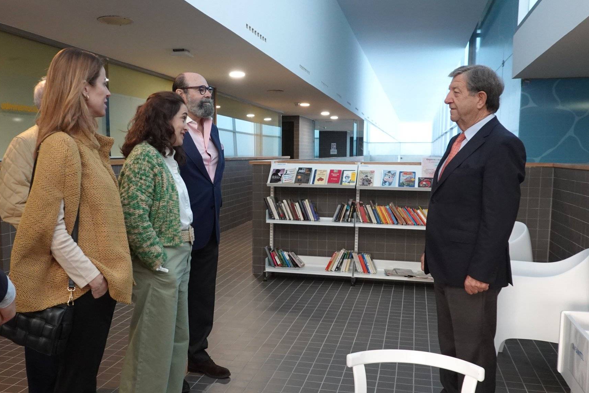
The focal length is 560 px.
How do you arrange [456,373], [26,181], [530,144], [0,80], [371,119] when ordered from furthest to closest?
[371,119] → [530,144] → [0,80] → [456,373] → [26,181]

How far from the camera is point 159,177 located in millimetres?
2398

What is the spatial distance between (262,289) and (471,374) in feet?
13.4

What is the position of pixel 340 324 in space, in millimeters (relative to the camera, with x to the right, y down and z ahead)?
(368, 1045, 4527)

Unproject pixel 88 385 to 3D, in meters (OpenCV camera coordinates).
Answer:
(-0.74, 0.68, 1.93)

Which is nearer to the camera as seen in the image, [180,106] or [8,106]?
[180,106]

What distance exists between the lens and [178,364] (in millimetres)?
2640

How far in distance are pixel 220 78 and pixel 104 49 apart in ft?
8.92

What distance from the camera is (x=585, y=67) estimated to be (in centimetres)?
699

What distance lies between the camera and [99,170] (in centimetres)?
192

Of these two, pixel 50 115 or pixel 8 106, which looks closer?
pixel 50 115

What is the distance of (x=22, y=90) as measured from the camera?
5883mm

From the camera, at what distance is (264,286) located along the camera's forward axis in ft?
19.2

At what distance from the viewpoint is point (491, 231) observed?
256 cm

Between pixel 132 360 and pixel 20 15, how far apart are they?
3.99 meters

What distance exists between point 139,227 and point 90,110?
55cm

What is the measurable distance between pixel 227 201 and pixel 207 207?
267 inches

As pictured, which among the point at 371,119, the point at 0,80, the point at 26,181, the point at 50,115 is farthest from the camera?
the point at 371,119

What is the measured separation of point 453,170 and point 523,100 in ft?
19.4

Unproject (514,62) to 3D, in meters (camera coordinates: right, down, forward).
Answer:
(2.82, -1.72, 7.52)

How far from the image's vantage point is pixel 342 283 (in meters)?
6.03

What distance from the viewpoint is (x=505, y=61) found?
28.0ft

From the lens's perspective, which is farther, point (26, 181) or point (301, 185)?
point (301, 185)
